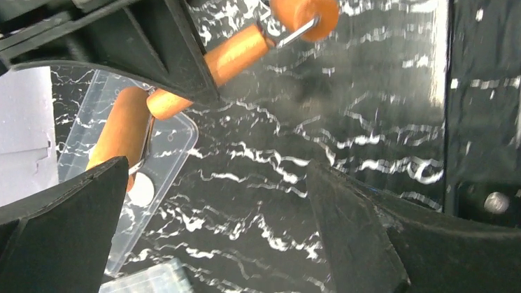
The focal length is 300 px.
From the camera's view, the space between the wooden roller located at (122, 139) and the orange wooden handle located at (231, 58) lies on which side of the orange wooden handle, right or left?
left
Scanning the image from left to right, would you reach the wooden roller before or after the gripper?
before
In a Cartesian frame with y pointing up over the image, would subtracting the y of the wooden roller from the y of the orange wooden handle give a negative or positive number?
positive
